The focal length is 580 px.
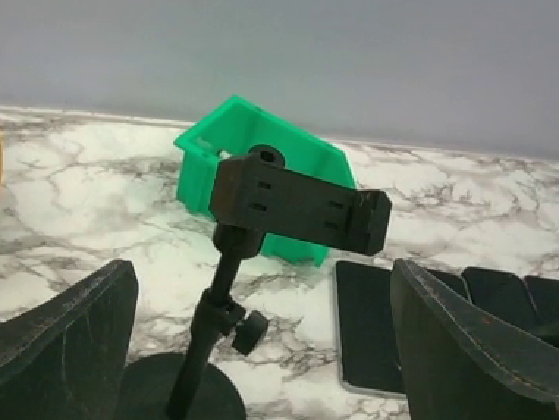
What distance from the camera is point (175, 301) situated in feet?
1.705

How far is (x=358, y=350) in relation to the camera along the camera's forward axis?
0.525 metres

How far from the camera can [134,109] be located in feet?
2.295

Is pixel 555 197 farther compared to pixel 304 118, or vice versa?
pixel 555 197

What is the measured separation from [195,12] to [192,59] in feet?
0.192

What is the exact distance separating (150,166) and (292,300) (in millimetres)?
222

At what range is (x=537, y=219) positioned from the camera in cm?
78.2

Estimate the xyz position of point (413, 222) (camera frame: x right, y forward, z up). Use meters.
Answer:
(0.163, 0.699, -0.015)

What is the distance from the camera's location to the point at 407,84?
0.761 metres

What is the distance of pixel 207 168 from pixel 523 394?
50.5cm

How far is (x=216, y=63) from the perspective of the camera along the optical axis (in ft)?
2.230

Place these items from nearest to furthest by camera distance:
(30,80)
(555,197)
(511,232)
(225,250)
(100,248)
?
1. (225,250)
2. (100,248)
3. (30,80)
4. (511,232)
5. (555,197)

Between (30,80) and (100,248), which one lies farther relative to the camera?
(30,80)

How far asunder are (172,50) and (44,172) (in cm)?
19.7

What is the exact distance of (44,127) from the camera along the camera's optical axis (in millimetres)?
642

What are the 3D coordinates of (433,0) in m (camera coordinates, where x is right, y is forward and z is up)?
(0.184, 0.678, 0.250)

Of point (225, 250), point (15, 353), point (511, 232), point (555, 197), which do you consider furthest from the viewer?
point (555, 197)

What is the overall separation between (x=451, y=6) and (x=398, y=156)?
0.208m

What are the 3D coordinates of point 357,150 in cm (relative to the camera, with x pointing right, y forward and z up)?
(10.6, 78.2, 8.1)

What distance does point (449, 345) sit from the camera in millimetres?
97

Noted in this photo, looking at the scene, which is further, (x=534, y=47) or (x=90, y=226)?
(x=534, y=47)

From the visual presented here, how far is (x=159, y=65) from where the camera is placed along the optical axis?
664 millimetres

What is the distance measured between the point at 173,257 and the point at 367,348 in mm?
201
